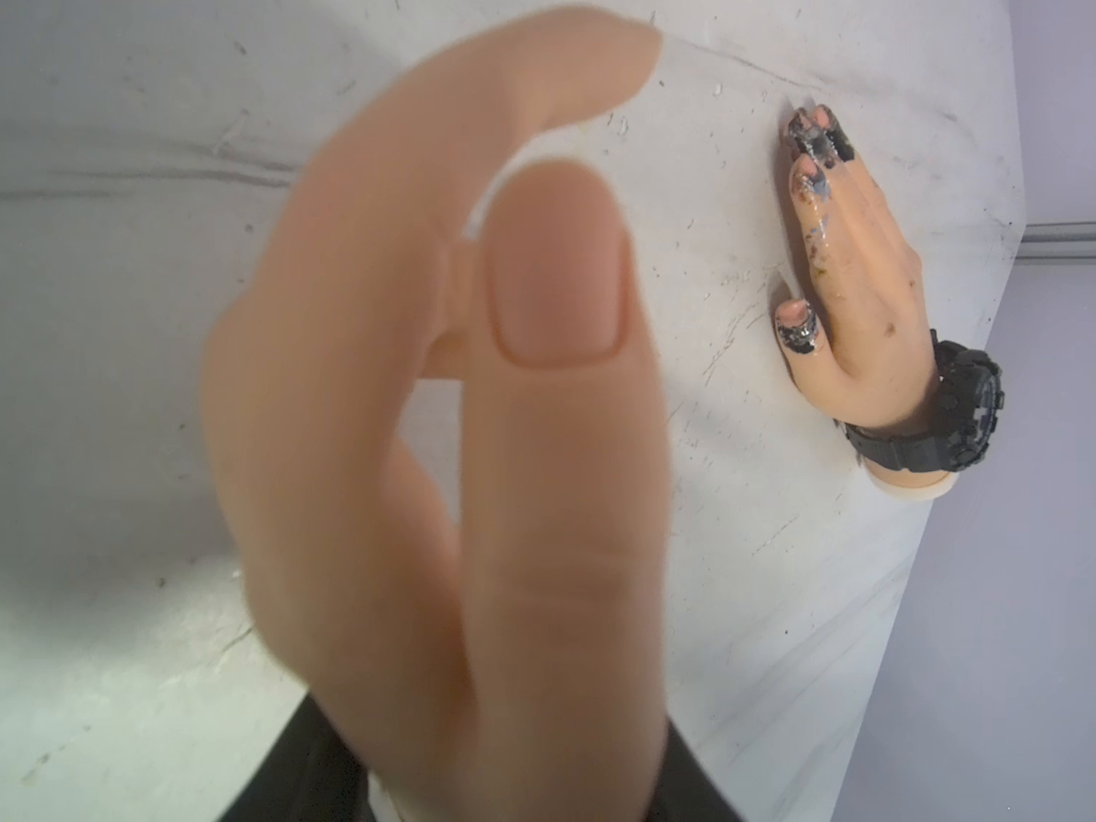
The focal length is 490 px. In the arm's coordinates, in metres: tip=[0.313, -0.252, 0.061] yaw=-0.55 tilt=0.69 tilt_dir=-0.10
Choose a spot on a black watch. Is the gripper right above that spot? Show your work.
Black watch: pixel (952, 445)
Going straight down, the gripper lands at: (384, 556)
Error right in the image: about 0.284 m
Error up in the image: about -0.011 m, after correcting for the viewing angle (in raw pixels, the point is above the landing spot)
Image right, in the arm's axes = (cos(yaw), sin(yaw)) = (cos(-0.55), sin(-0.55)) = (0.853, -0.523)
Image up, in the arm's axes = (-sin(yaw), cos(yaw)) = (0.523, 0.853)
Move = error right * image right + error up * image up = 0.284 * (0.853, -0.523) + (-0.011) * (0.523, 0.853) = (0.236, -0.158) m
Target = tip + move = (0.313, -0.252) + (0.236, -0.158) = (0.549, -0.410) m
Length of the move = sqrt(0.236^2 + (-0.158)^2) = 0.284 m
Lined up (within 0.02 m)? 0.284 >= 0.02, so no
